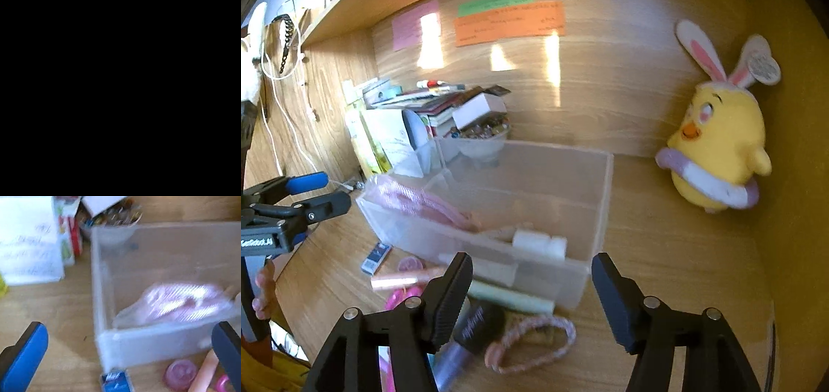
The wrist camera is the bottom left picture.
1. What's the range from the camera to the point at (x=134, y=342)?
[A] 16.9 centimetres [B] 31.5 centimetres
[A] 16.9 centimetres
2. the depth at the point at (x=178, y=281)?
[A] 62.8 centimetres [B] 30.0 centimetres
[B] 30.0 centimetres
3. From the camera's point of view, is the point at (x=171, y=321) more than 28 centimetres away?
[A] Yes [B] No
[B] No
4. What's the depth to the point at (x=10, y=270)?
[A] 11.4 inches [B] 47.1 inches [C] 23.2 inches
[A] 11.4 inches
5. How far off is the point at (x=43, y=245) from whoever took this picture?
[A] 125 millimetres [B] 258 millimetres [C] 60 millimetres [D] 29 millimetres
[B] 258 millimetres
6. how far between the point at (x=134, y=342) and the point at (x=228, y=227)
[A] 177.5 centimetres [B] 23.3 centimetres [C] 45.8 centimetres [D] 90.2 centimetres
[B] 23.3 centimetres
